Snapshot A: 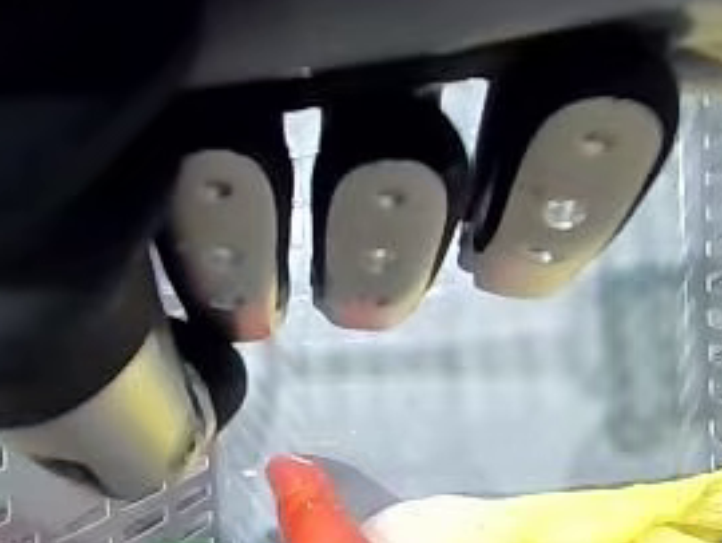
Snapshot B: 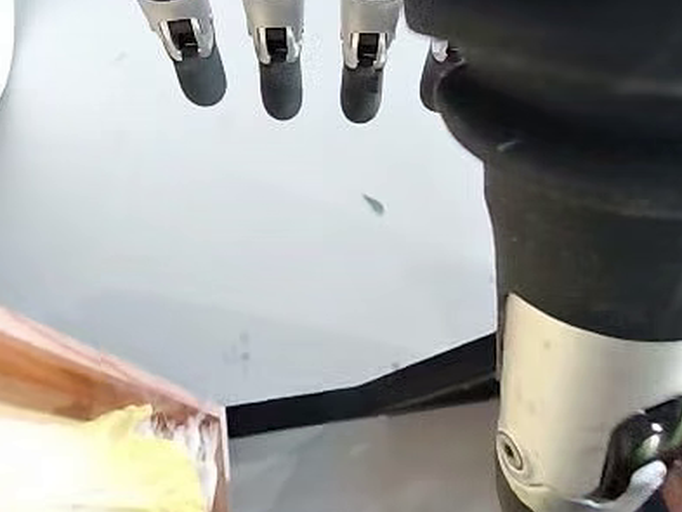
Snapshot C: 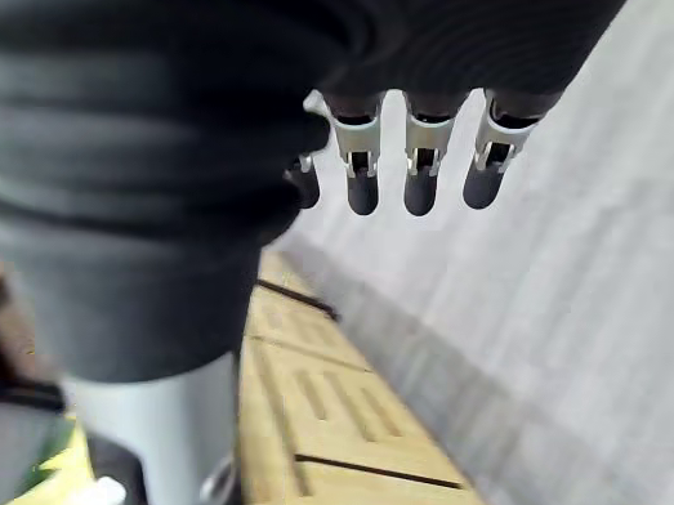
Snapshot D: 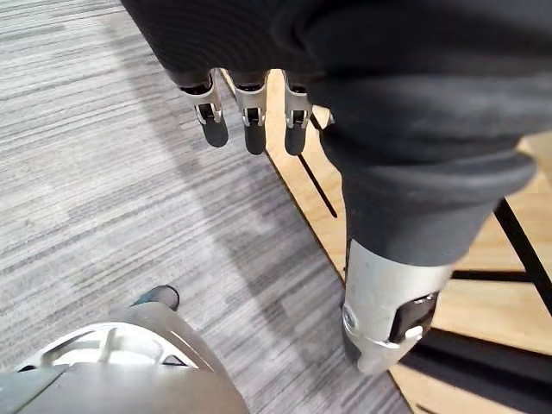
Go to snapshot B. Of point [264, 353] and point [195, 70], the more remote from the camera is point [264, 353].
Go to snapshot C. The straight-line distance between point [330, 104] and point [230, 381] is 3.4 inches.
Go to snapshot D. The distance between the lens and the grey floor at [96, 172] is 22.0 inches.
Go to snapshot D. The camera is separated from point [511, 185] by 2.3 inches.
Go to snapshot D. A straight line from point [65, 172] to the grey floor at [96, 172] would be 2.1 inches long.
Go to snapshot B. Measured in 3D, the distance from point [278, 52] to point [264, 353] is 19.8 inches.
